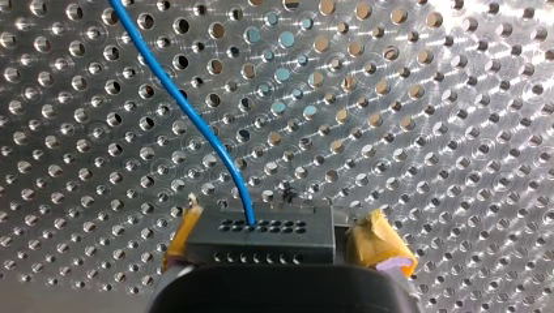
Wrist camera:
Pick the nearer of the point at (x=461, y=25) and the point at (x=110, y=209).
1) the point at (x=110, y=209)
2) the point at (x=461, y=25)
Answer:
2
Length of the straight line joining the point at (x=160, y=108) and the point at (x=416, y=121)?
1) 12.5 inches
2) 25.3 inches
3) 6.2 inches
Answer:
3
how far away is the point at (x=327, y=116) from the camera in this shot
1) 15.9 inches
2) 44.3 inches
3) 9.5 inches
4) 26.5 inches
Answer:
3
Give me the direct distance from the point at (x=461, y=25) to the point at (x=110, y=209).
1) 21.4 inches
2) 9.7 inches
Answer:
2
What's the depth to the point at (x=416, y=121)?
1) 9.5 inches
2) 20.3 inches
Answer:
1
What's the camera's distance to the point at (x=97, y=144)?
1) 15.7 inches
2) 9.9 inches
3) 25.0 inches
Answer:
2
